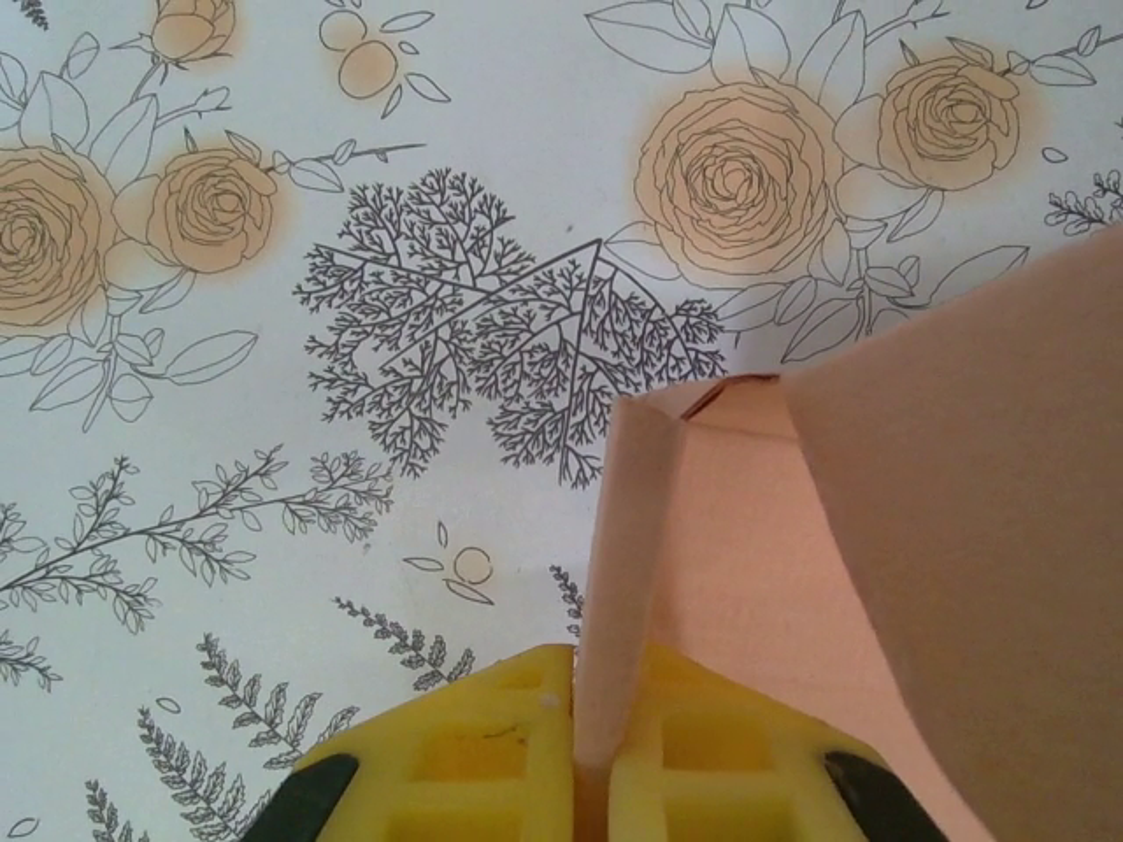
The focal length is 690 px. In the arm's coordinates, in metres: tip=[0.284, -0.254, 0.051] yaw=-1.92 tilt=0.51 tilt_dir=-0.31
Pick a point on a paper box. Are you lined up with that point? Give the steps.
Paper box: pixel (874, 534)
Going straight down, the gripper lands at: (584, 613)
Error right in the image ≈ 0.051 m
Error up in the image ≈ 0.015 m
Image right, in the arm's axes = (cos(yaw), sin(yaw)) = (cos(-1.92), sin(-1.92)) = (-0.342, -0.940)
Image up, in the arm's axes = (-sin(yaw), cos(yaw)) = (0.940, -0.342)
Move = error right × image right + error up × image up = 0.051 × (-0.342, -0.940) + 0.015 × (0.940, -0.342) = (-0.003, -0.053) m
Goal = tip + move = (0.284, -0.254) + (-0.003, -0.053) = (0.281, -0.307) m
Distance to move = √((-0.003)² + (-0.053)²) = 0.053 m
Lined up (within 0.02 m)? 0.053 ≥ 0.02, so no
